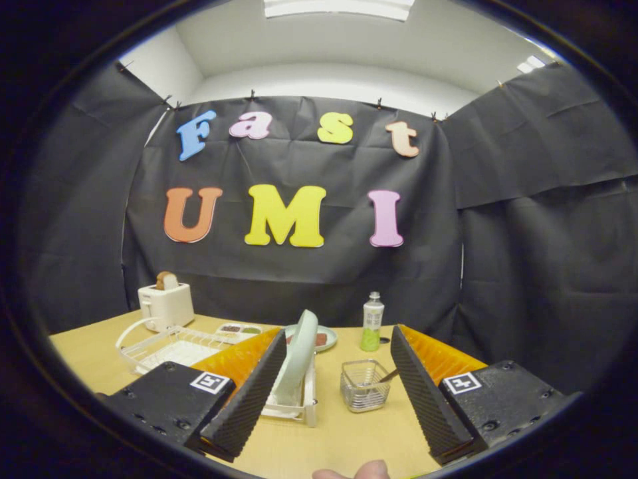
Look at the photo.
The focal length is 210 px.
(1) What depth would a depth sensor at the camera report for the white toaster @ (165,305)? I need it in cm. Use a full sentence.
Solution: Judging by eye, the white toaster @ (165,305) is 50.3 centimeters from the camera.
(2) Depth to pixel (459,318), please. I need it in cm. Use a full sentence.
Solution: Looking through the camera, pixel (459,318) is about 85.9 centimeters away.
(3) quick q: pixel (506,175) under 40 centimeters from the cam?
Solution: no
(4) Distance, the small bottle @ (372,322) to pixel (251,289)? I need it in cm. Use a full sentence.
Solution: Measured in 3D, the distance from the small bottle @ (372,322) to pixel (251,289) is 56.5 centimeters.
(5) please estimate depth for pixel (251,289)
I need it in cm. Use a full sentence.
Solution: The distance from the camera to pixel (251,289) comes out to 89.6 centimeters.
